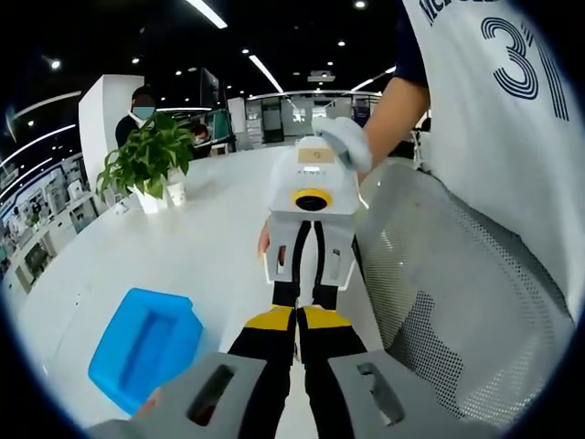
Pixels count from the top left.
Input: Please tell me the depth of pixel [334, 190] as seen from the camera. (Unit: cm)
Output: Roughly 12.6 cm
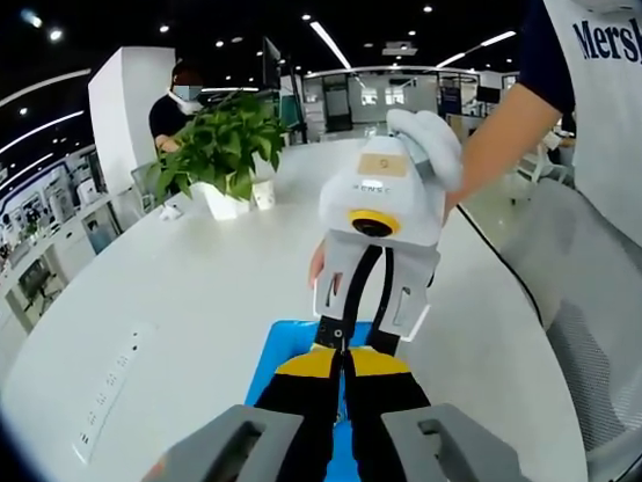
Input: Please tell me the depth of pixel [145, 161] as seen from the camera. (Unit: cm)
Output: Roughly 221.2 cm
